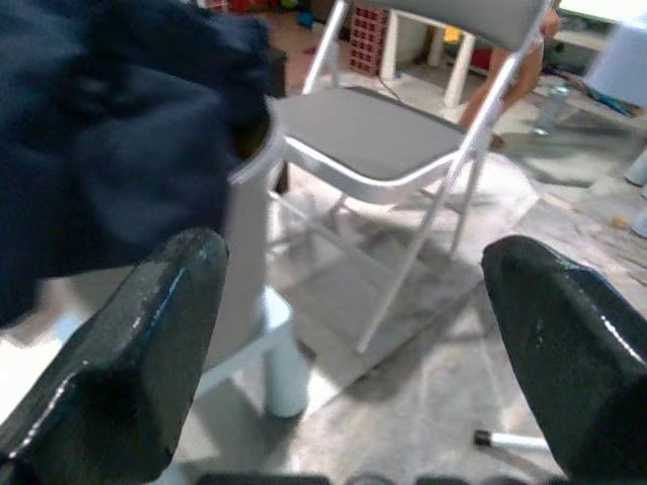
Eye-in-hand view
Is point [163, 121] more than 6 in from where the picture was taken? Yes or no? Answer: yes
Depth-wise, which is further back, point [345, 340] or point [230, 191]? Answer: point [345, 340]
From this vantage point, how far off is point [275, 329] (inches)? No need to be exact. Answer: 24 in
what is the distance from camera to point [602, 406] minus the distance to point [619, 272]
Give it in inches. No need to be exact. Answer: -42 in
